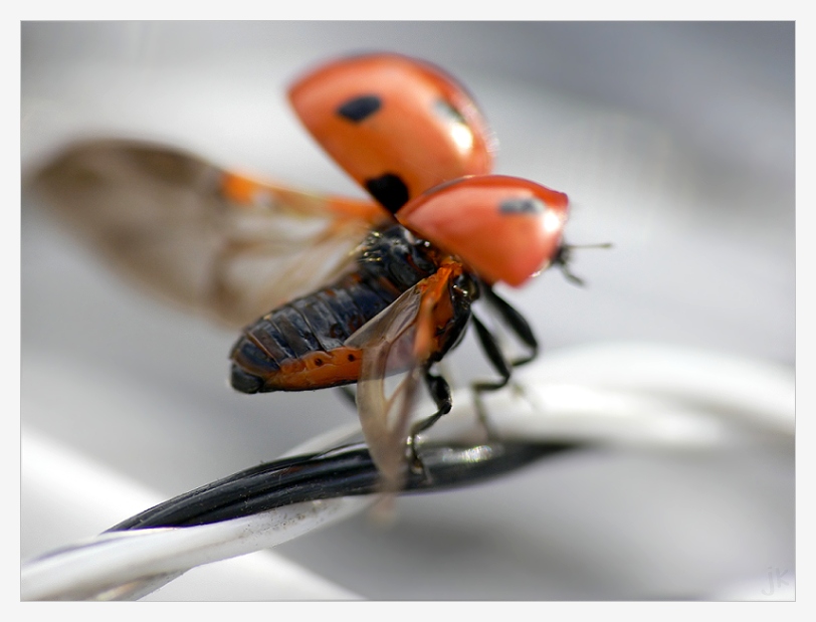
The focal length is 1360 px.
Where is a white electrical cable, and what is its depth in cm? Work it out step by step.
Pixel: (535, 411)
Edge pixels: (22, 586), (782, 369)
Span in the image = sqrt((782 - 22)^2 + (586 - 369)^2) = 790 px
Physical span ≈ 1.7 cm
Depth = focal length * physical span / span in the image = 1360 * 1.7 / 790 = 2.9 cm
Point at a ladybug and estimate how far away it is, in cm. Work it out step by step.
Pixel: (336, 246)
Edge pixels: (46, 202), (561, 262)
Span in the image = sqrt((561 - 46)^2 + (262 - 202)^2) = 518 px
Physical span ≈ 1.2 cm
Depth = focal length * physical span / span in the image = 1360 * 1.2 / 518 = 3.2 cm
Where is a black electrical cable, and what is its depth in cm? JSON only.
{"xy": [337, 478], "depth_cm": 2.5}
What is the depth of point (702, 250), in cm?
4.1
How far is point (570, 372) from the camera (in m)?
0.03
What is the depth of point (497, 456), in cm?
2.7
